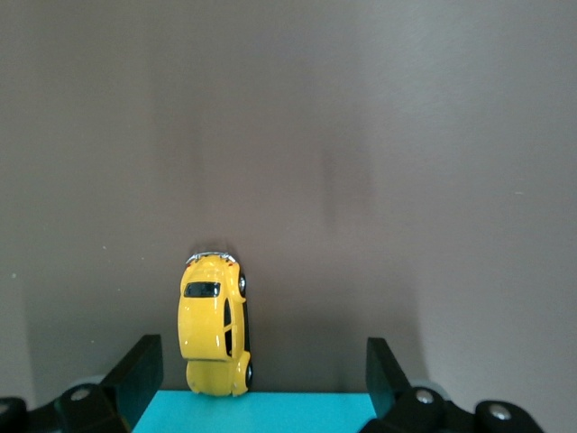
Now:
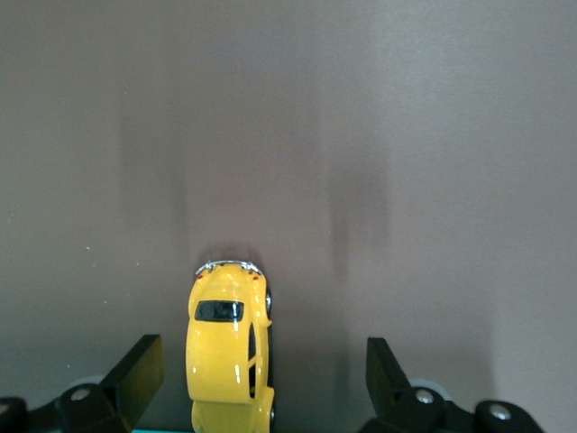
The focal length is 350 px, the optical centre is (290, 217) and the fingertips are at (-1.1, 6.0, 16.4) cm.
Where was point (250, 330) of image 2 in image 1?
[225, 303]
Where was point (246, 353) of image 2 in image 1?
[222, 320]
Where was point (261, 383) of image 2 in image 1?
[237, 346]
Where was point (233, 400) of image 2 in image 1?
[215, 357]
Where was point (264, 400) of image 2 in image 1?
[241, 361]
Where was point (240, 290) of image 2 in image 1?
[218, 274]
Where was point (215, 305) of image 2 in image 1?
[199, 285]
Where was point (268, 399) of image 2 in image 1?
[244, 360]
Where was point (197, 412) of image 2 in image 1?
[189, 369]
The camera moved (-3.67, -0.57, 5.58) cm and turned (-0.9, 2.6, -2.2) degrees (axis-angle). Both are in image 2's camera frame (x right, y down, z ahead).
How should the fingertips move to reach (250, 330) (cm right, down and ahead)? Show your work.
In image 1: (225, 303)
Lens distortion: small
Without the rotation = (225, 303) rotated by (0.9, -2.6, 2.2) degrees = (206, 295)
Disparity in x = 206 - 250 = -44 px
Pixels from centre = 206 - 290 = -84 px
Depth = (focal length * move right - pixels from centre * move ahead) / disparity = (350 * (-3.67) - (-84) * 5.58) / (-44) = (-1284.5 - (-468.72)) / (-44) = -815.78 / (-44) = 18.5 cm
Right of the camera = (x - centre x) * depth / focal length = (250 - 290) * 18.5 / 350 = -2.1 cm
Down from the camera = (y - centre y) * depth / focal length = (330 - 217) * 18.5 / 350 = 6.0 cm
From the fingertips = (right, down, depth) - fingertips = (-2.1, 6.0, 18.5) - (-1.1, 6.0, 16.4) = (-1.0, 0.0, 2.1) cm
If I closed now, would that point be between the fingertips? no
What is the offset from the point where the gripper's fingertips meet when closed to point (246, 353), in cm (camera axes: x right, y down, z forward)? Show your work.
In image 1: (222, 320)
Lens distortion: small
Without the rotation = (222, 320) rotated by (0.9, -2.6, 2.2) degrees = (202, 312)
Disparity in x = 202 - 246 = -44 px
Pixels from centre = 202 - 290 = -88 px
Depth = (focal length * move right - pixels from centre * move ahead) / disparity = (350 * (-3.67) - (-88) * 5.58) / (-44) = (-1284.5 - (-491.04)) / (-44) = -793.46 / (-44) = 18.0 cm
Right of the camera = (x - centre x) * depth / focal length = (246 - 290) * 18.0 / 350 = -2.3 cm
Down from the camera = (y - centre y) * depth / focal length = (353 - 217) * 18.0 / 350 = 7.0 cm
From the fingertips = (right, down, depth) - fingertips = (-2.3, 7.0, 18.0) - (-1.1, 6.0, 16.4) = (-1.2, 1.0, 1.6) cm
If I closed now, would that point be between the fingertips? maybe
